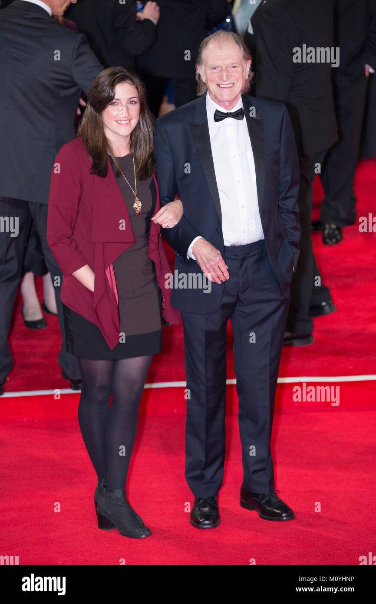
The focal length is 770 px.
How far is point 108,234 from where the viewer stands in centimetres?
258

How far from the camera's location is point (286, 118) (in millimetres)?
2699

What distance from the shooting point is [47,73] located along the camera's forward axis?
3.49 m

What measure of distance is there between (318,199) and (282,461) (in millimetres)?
4227

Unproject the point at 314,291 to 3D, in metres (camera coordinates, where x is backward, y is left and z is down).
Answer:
(-4.80, -0.79, -0.07)

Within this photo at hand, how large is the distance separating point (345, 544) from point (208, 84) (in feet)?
5.41

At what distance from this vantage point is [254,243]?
2.68 metres

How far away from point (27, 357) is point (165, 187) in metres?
2.05

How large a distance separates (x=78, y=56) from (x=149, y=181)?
108cm

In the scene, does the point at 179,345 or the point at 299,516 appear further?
the point at 179,345

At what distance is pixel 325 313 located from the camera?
15.8 feet

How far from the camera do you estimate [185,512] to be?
2.94 meters

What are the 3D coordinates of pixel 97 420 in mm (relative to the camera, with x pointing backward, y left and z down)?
(-2744, 320, 421)

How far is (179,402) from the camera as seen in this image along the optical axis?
3832 millimetres

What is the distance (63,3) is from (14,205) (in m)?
0.95

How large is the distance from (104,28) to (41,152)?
1522mm

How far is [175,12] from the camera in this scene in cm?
513

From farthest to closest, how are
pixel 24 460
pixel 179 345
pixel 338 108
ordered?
pixel 338 108 → pixel 179 345 → pixel 24 460

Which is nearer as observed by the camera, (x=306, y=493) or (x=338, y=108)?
(x=306, y=493)

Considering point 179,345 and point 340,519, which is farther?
point 179,345

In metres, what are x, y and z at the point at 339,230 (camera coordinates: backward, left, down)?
(-5.96, -1.17, -0.55)

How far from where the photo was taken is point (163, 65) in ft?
17.3

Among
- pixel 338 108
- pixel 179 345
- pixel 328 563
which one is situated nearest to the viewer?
pixel 328 563
